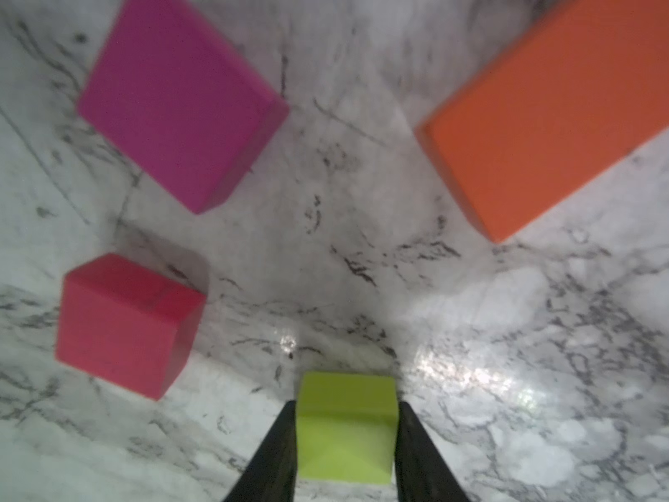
### I want to know how far pixel <357, 255> is from the camera.
Options: 5 in | 3 in
3 in

### What depth does the camera see the yellow-green block at pixel <346, 438> at?
Options: 2 in | 3 in | 6 in
3 in

### Determine the distance from the magenta block at pixel <179, 99> to the yellow-green block at pixel <346, 438>.
Options: 32 in | 15 in | 7 in | 4 in
4 in

